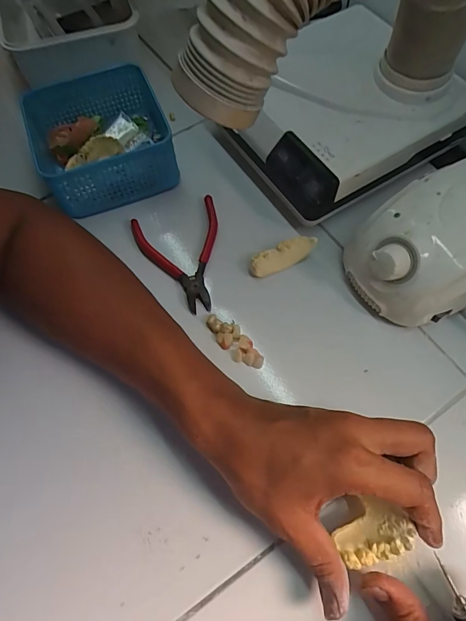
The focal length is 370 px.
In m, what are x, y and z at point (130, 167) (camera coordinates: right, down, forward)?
(-0.096, -0.133, 0.345)

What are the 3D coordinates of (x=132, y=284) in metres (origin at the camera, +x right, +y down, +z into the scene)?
(-0.080, -0.020, 0.295)

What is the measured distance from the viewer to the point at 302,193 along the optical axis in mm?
334

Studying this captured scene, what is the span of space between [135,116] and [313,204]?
23.4 centimetres

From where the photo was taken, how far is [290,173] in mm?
335

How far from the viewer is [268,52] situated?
0.212m

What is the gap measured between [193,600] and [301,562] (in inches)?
3.13

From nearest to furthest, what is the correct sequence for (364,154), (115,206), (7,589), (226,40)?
1. (226,40)
2. (7,589)
3. (364,154)
4. (115,206)

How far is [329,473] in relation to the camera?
0.224 metres

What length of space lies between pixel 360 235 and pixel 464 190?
0.275ft

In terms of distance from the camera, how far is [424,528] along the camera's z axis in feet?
0.761

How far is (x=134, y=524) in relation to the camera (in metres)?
0.277

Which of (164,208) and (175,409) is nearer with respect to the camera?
(175,409)

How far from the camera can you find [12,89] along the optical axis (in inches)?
18.15

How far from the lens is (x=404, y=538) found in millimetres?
237

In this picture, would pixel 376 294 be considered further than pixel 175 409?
Yes

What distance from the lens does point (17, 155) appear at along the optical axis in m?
0.448

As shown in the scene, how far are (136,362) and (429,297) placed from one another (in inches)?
9.24

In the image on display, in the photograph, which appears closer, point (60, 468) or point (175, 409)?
point (175, 409)

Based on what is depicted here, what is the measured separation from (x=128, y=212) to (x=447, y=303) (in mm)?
313

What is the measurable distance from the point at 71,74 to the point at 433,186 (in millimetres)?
362

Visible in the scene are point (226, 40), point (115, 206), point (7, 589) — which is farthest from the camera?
point (115, 206)

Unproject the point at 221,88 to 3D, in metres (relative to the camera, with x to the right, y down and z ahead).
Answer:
(-0.007, -0.132, 0.221)
